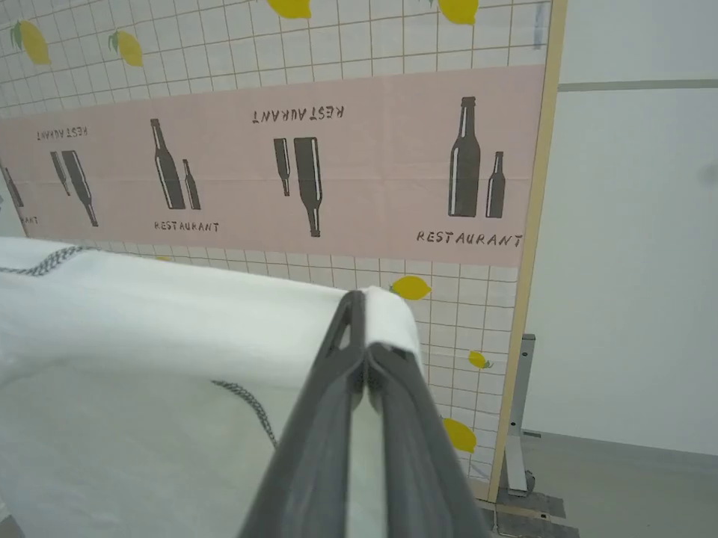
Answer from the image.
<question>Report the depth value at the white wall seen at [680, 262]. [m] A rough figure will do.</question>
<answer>0.73 metres or so.</answer>
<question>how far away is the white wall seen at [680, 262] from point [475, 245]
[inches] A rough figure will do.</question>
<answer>Close to 18 inches.</answer>
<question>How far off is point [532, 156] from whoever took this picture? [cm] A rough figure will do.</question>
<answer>About 57 centimetres from the camera.</answer>
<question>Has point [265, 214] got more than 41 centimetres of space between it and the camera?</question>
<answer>Yep.</answer>
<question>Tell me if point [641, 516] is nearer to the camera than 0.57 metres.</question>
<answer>Nope.</answer>
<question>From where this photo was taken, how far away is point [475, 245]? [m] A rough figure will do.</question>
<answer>It's roughly 0.64 metres from the lens.</answer>
